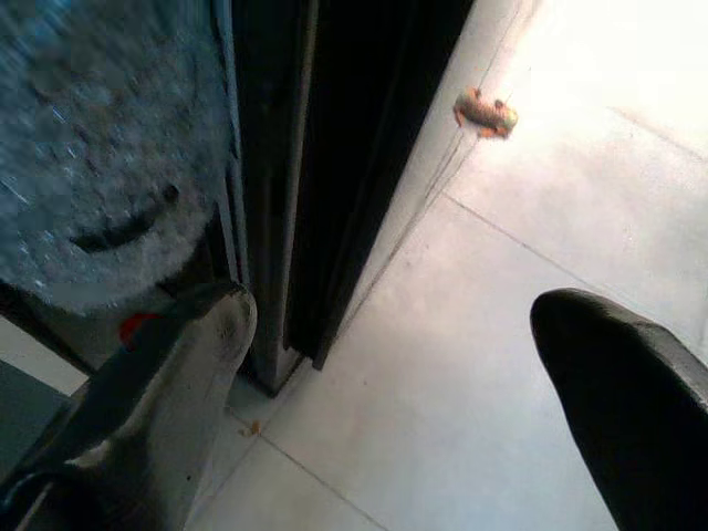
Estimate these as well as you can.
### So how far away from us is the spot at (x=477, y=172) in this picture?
~0.938 m.

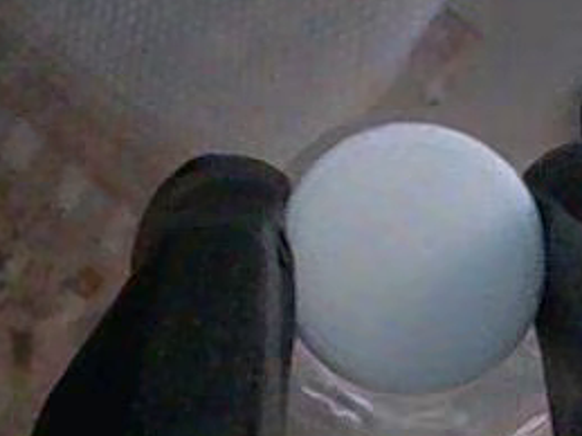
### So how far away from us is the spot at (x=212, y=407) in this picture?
~0.063 m.

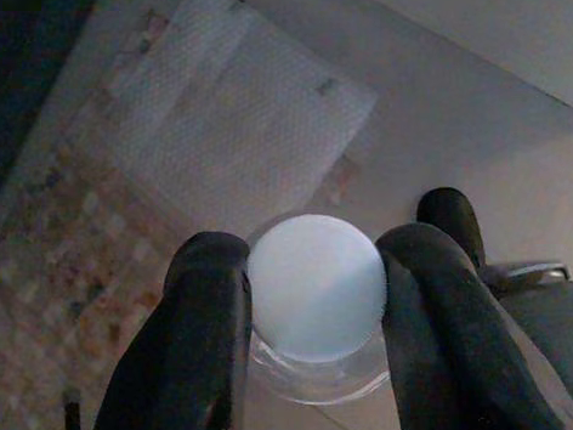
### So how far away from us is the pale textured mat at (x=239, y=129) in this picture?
~0.638 m.

